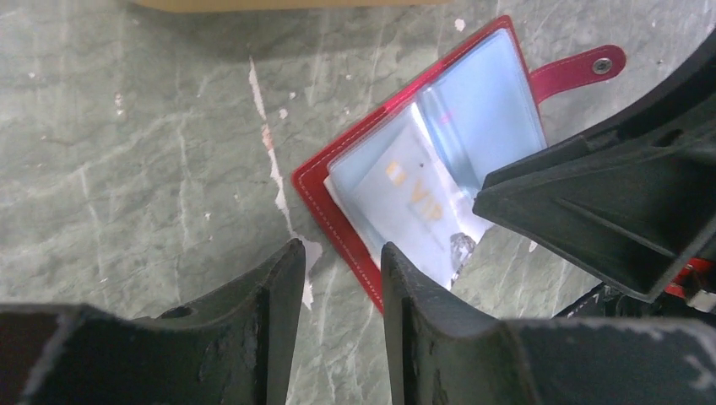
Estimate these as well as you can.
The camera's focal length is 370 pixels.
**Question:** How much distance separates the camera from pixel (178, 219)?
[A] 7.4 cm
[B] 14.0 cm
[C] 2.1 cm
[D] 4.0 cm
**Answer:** B

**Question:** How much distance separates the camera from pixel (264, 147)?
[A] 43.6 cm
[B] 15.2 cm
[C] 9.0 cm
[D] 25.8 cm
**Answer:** B

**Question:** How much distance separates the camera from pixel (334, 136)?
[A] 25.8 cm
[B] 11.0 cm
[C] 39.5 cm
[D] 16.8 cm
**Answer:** D

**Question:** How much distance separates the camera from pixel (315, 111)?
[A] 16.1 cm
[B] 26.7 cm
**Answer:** A

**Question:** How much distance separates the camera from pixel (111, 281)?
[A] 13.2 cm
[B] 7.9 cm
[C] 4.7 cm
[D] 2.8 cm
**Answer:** A

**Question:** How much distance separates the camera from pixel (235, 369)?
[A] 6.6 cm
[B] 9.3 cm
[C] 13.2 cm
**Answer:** A

